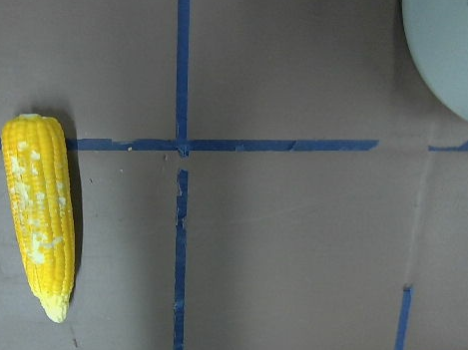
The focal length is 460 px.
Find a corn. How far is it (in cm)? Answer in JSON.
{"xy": [39, 212], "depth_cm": 37.3}
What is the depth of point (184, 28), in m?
0.387
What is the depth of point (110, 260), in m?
0.438
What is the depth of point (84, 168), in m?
0.411
